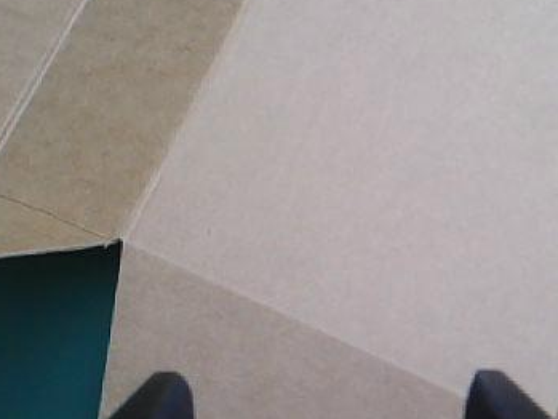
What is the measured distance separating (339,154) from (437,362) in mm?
96

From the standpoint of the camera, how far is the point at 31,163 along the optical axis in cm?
37.0

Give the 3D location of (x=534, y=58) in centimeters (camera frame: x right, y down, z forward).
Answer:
(10.7, -6.3, 32.8)

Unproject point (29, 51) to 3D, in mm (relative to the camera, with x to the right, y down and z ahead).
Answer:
(-124, -78, 403)

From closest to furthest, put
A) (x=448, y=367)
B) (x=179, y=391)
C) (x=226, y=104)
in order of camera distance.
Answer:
(x=179, y=391) → (x=448, y=367) → (x=226, y=104)

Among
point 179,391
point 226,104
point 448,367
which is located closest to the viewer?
point 179,391

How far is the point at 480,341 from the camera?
0.970 feet

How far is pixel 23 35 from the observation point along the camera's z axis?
1.336ft

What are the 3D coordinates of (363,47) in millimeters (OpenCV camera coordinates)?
(38, -72, 349)

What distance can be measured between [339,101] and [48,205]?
13.9 cm

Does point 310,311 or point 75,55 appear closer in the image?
point 310,311

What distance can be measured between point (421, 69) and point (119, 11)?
15.0cm

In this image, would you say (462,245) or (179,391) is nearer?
(179,391)

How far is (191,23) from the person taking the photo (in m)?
0.375

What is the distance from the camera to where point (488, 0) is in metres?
0.342

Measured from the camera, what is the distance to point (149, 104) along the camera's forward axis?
365 millimetres

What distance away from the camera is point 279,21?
1.192 feet

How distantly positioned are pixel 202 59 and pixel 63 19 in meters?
0.086

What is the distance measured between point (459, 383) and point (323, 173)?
0.102 metres

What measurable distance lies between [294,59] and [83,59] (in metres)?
0.104

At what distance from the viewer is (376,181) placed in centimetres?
32.6

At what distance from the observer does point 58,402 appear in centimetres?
33.1

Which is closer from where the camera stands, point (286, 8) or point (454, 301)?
point (454, 301)
